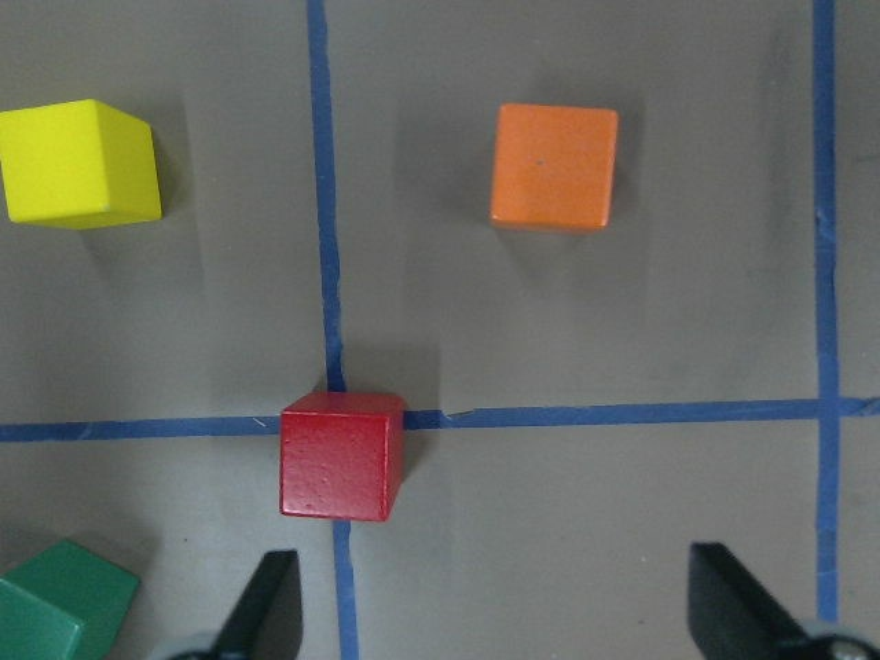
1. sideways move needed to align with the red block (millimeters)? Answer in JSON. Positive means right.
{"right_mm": -58}
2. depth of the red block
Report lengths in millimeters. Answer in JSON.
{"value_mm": 278}
